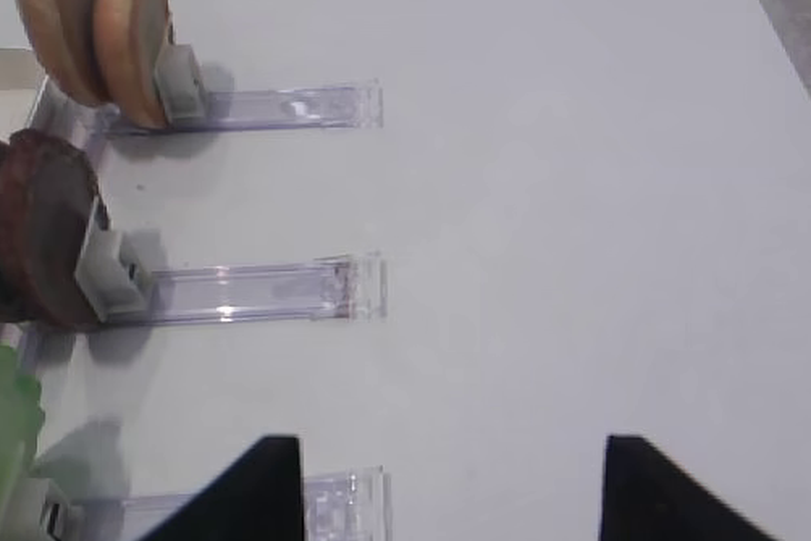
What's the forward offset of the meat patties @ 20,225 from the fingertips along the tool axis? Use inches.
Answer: 8.3in
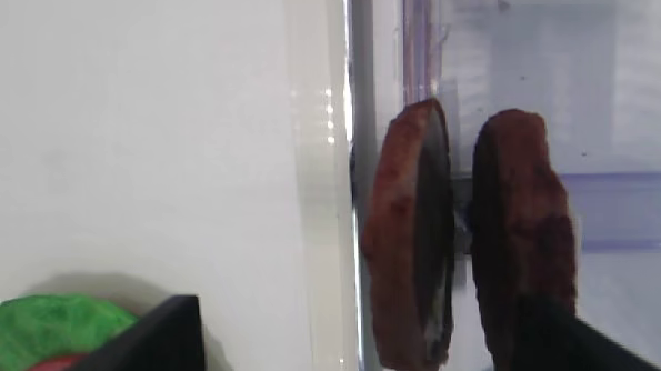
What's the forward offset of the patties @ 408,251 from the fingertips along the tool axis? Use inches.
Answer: 0.8in
